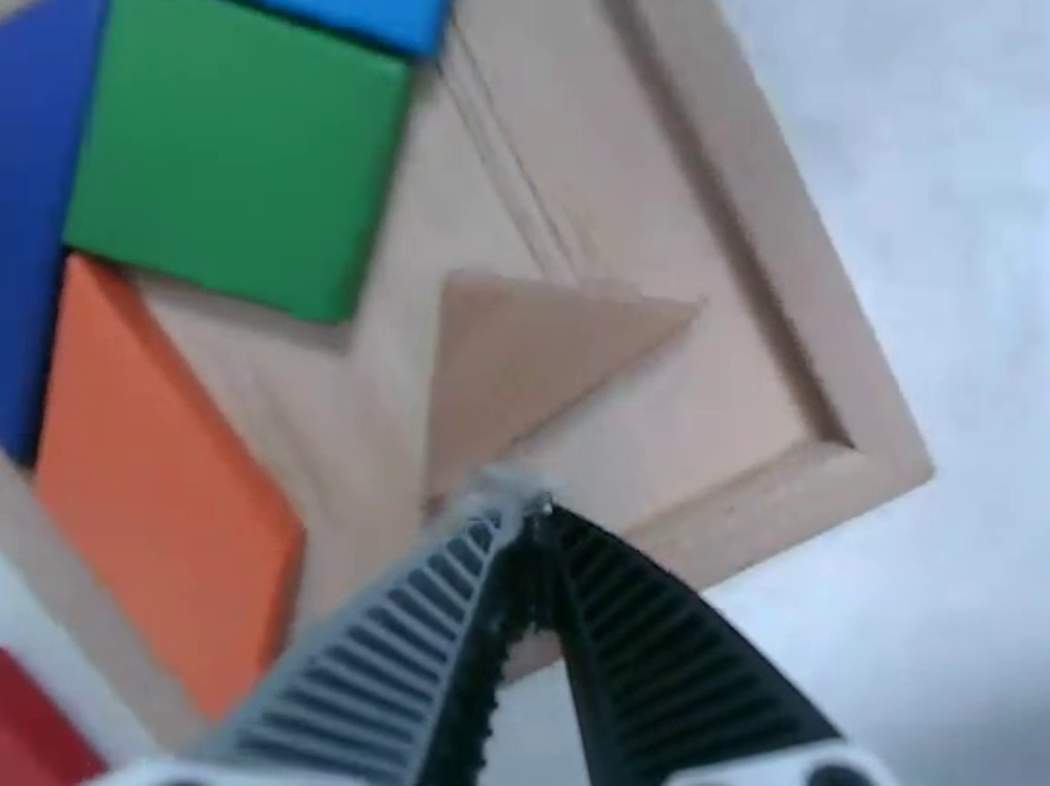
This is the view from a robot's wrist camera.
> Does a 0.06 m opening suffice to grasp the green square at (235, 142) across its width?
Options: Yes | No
Yes
